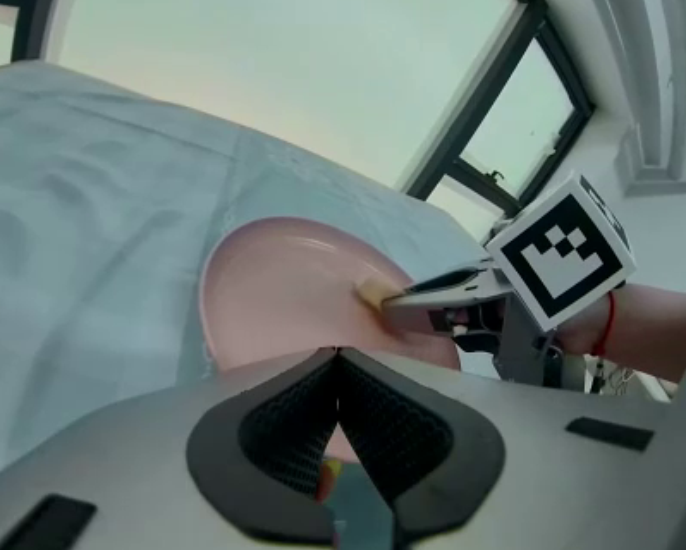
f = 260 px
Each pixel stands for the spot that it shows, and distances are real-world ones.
Between the point at (x=466, y=215) and the point at (x=358, y=105), how far is it?
0.965 m
The point at (x=334, y=207) is it farther from camera than the point at (x=358, y=105)? (yes/no)
No
distance camera the point at (x=373, y=153)
1.036 m
